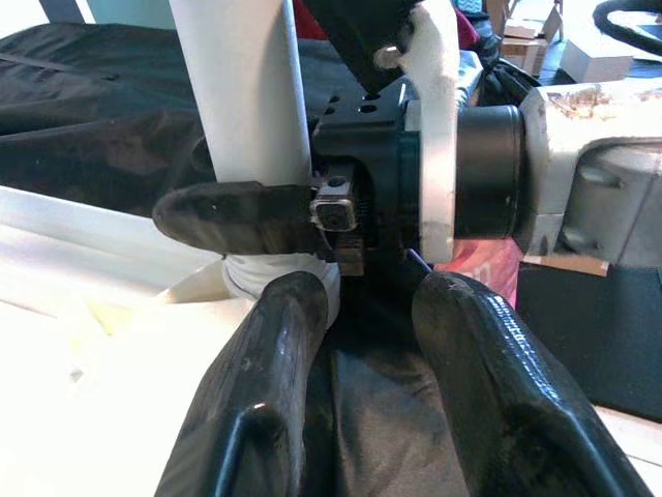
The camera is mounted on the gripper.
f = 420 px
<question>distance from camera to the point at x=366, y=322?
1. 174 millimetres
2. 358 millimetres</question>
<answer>1</answer>
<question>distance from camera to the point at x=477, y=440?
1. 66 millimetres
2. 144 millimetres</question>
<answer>1</answer>
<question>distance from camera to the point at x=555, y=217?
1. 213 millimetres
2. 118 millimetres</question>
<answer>2</answer>
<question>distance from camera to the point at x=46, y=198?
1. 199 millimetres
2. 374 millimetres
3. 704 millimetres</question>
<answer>1</answer>
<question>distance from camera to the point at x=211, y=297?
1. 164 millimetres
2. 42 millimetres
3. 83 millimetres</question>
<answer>1</answer>
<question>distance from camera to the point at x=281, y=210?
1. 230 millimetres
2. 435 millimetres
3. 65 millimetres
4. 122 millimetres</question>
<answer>4</answer>
